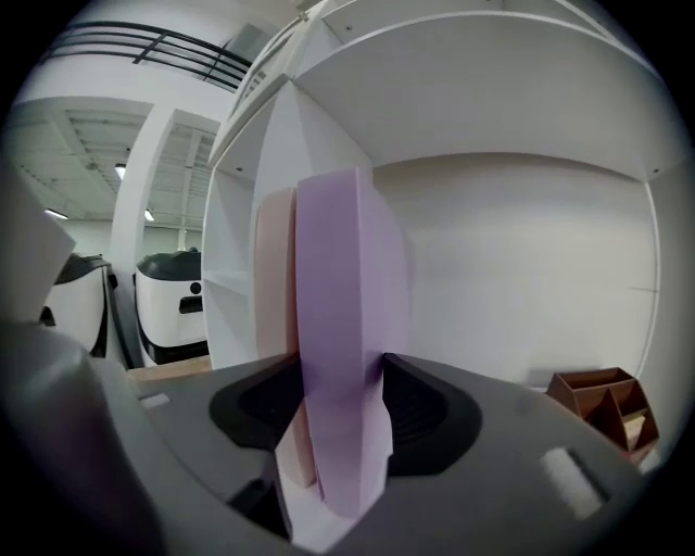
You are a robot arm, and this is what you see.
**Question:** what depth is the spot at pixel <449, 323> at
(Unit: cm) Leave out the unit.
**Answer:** 29

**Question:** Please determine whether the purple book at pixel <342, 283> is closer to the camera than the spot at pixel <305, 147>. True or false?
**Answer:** true

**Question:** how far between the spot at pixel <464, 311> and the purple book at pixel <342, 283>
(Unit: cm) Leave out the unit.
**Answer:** 31

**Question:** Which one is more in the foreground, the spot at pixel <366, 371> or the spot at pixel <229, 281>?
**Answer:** spot at pixel <366, 371>

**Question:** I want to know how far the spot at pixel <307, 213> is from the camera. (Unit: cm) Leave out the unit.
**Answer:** 9

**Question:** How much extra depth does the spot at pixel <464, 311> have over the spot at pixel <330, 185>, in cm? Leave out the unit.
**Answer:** 19

